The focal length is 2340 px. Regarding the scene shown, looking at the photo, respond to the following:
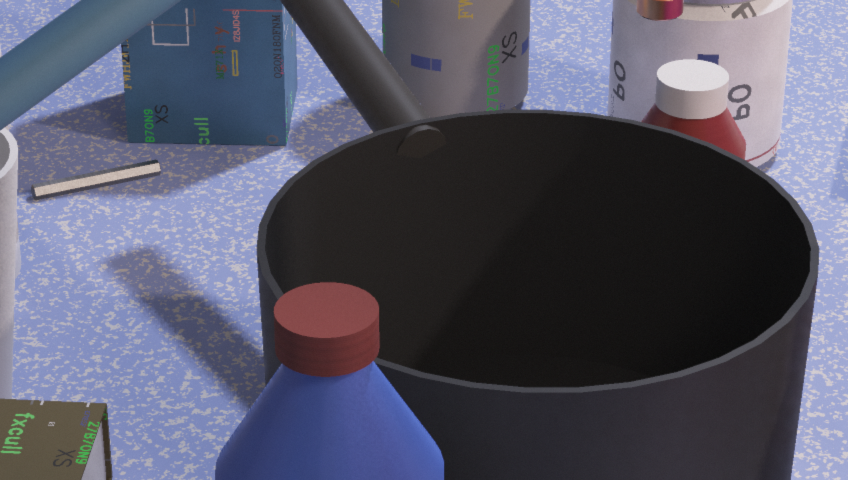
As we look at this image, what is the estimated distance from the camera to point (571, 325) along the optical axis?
3.154ft

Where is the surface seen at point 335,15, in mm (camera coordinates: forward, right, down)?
(963, -36, -93)

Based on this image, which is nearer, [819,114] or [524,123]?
[524,123]

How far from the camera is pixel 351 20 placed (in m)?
0.962

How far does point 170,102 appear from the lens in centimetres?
112.8

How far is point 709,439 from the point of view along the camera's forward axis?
2.552 ft

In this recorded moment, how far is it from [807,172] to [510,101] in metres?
0.151

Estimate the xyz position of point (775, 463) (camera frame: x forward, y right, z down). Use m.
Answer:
(0.820, 0.123, 0.078)

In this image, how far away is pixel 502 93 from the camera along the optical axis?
115.2 centimetres

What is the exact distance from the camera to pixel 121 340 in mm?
987

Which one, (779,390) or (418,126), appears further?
(418,126)

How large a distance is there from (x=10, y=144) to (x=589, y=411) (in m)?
0.271

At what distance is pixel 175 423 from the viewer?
93.4cm

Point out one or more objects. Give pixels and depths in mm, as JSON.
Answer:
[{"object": "pot", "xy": [554, 281], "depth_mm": 953}]

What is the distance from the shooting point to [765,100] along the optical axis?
109.3cm

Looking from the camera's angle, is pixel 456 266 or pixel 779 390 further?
pixel 456 266

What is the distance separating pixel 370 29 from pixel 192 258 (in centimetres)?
25.3

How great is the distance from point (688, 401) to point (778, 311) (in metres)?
0.125
